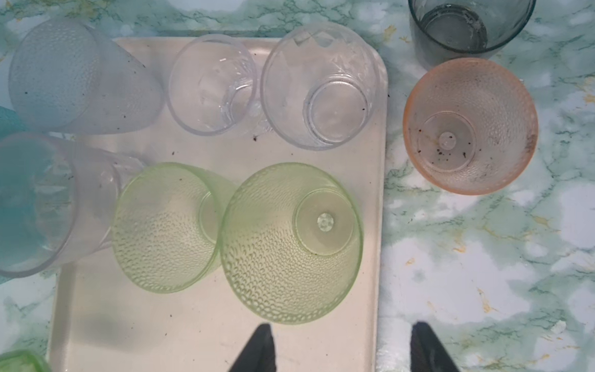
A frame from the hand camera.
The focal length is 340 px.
Prompt: Compute the depth of point [258, 336] in camera coordinates.
Response: 0.088 m.

Prompt: Is the gap between the camera and point [582, 22] smaller than 0.36 m?
Response: Yes.

Prompt: I'd like the distance from the camera to point [212, 318].
Response: 0.304 m.

Prompt: What depth does the camera see point [56, 360] at?
Response: 0.334 m.

